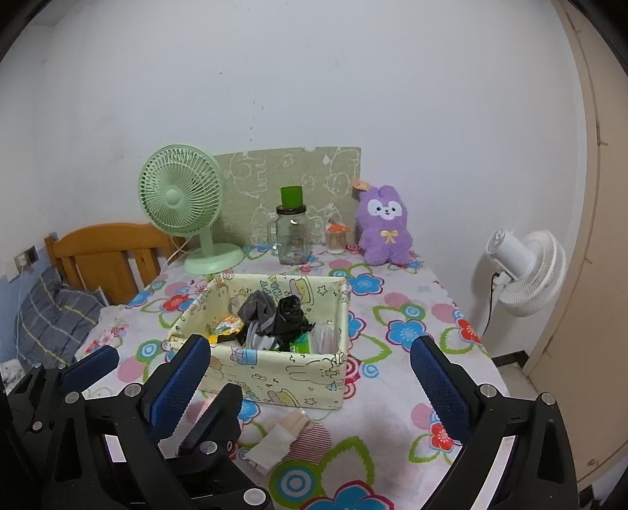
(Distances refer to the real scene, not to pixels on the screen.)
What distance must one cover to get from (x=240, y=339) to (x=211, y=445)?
24.7 centimetres

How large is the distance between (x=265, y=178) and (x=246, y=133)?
5.72 inches

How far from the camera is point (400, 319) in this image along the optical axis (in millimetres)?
402

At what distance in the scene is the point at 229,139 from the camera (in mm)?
624

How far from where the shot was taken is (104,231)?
2.287ft

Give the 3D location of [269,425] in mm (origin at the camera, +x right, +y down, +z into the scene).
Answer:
(-49, 192, 228)

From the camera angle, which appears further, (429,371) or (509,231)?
(509,231)

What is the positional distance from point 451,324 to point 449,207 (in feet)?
1.460

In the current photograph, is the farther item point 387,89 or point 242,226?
point 242,226

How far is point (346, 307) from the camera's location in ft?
0.925

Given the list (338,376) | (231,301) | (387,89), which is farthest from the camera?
(387,89)

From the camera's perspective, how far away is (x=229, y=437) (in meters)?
0.078

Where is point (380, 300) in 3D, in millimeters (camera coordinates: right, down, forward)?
(127, 86, 460)

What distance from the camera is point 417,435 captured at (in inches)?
7.99

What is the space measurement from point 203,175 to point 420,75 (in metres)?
0.644

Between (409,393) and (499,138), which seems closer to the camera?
(409,393)

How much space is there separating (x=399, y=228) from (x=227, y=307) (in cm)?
43.7

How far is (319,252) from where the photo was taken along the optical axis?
68.2 cm

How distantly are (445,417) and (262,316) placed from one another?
0.900 ft

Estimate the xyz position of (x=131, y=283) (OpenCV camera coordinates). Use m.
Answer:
(-0.736, 0.107, 0.795)

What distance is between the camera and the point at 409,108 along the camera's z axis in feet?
1.879

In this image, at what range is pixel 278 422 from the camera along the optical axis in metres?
0.233

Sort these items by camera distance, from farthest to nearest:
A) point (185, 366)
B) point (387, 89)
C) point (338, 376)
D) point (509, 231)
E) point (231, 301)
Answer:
point (509, 231) → point (387, 89) → point (231, 301) → point (338, 376) → point (185, 366)
